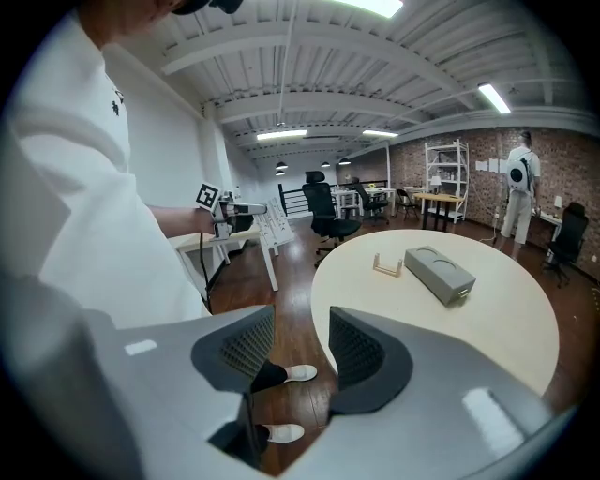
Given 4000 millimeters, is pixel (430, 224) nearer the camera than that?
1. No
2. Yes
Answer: 2. Yes
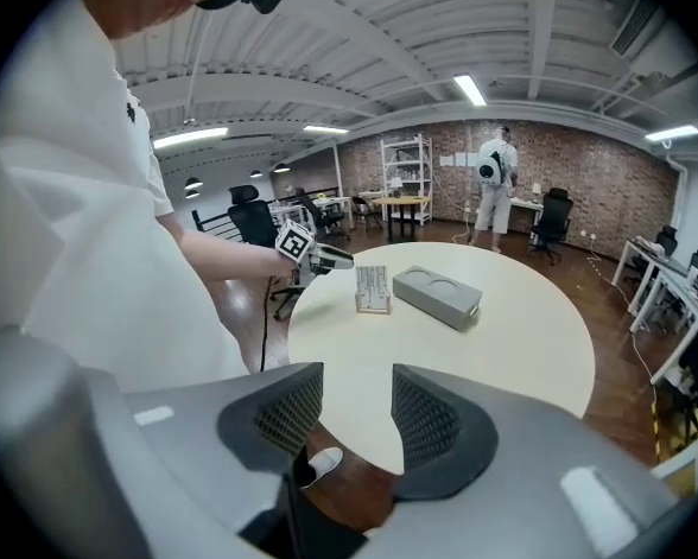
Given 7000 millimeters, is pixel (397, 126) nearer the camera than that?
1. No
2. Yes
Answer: 2. Yes
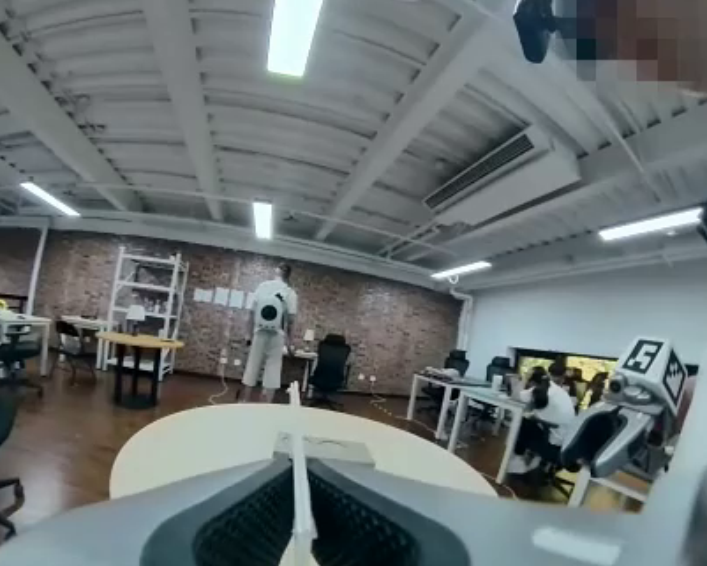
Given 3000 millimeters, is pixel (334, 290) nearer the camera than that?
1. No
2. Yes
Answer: 1. No
